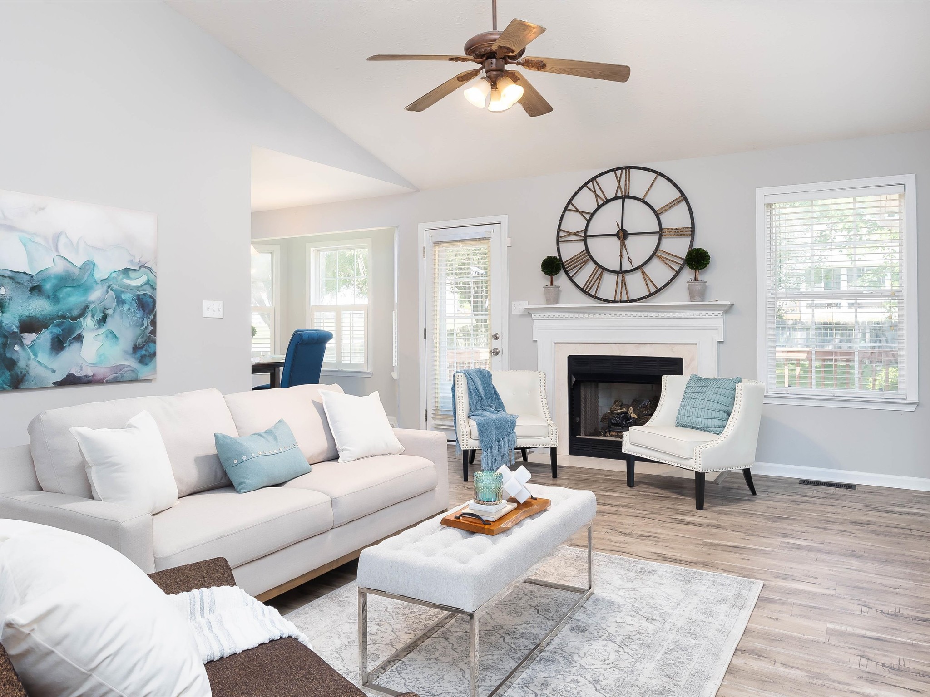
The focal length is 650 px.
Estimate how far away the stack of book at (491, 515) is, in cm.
237.5
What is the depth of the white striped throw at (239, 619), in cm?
157.6
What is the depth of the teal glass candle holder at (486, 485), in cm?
240.4
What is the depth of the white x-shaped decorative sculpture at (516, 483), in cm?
252.5
